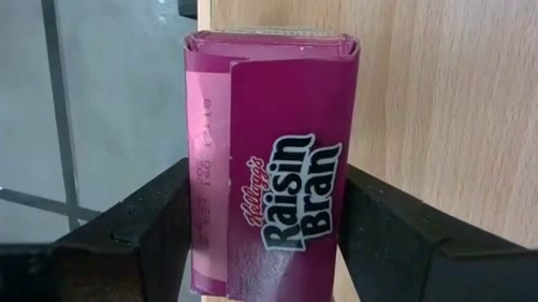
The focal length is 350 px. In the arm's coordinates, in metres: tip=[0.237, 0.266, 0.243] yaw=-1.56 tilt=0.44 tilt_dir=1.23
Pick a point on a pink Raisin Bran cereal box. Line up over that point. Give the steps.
Pink Raisin Bran cereal box: pixel (275, 162)
Spot straight below the gripper: (261, 172)
Error right in the image ≈ 0.012 m
Error up in the image ≈ 0.014 m
Image right, in the arm's axes = (cos(yaw), sin(yaw)) = (cos(-1.56), sin(-1.56)) = (0.011, -1.000)
Image up, in the arm's axes = (-sin(yaw), cos(yaw)) = (1.000, 0.011)
Move = error right × image right + error up × image up = 0.012 × (0.011, -1.000) + 0.014 × (1.000, 0.011) = (0.014, -0.012) m
New position = tip + move = (0.237, 0.266) + (0.014, -0.012) = (0.251, 0.254) m
Distance to move = √(0.014² + (-0.012)²) = 0.018 m
Already lined up (within 0.02 m)? 0.018 < 0.02, so yes
